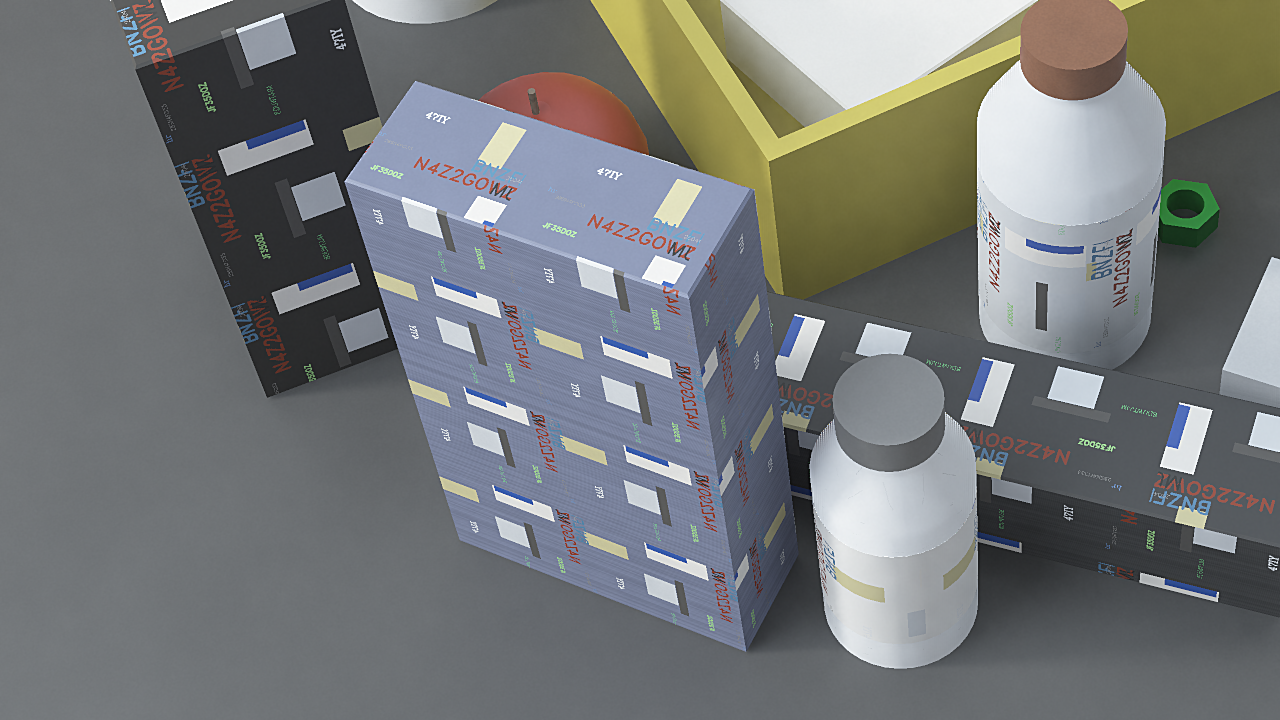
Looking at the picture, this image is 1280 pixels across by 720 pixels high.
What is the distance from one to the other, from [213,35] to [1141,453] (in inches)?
11.55

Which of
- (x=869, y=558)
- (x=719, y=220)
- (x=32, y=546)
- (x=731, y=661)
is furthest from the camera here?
(x=32, y=546)

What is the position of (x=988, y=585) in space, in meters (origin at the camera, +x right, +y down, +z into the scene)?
(0.105, 0.068, 0.786)

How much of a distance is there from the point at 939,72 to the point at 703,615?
0.184 metres

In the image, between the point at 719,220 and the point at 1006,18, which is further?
the point at 1006,18

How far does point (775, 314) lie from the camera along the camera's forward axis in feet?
2.640

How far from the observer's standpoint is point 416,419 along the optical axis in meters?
0.846

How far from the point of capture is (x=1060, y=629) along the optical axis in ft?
2.541

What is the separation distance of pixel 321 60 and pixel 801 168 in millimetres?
154

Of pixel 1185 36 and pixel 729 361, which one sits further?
pixel 1185 36

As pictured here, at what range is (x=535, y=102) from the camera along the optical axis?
0.829 m

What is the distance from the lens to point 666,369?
670mm

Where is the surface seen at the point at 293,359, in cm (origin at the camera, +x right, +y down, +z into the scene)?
(-11.3, 0.0, 84.7)

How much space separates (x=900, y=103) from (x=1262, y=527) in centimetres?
17.1

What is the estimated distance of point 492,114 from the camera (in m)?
0.679

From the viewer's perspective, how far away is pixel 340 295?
0.831 metres

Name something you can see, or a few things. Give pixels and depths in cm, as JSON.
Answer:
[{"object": "bottle", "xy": [1069, 190], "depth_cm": 75.1}, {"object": "nut", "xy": [1192, 201], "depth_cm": 85.6}]

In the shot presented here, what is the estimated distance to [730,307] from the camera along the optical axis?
2.191 ft
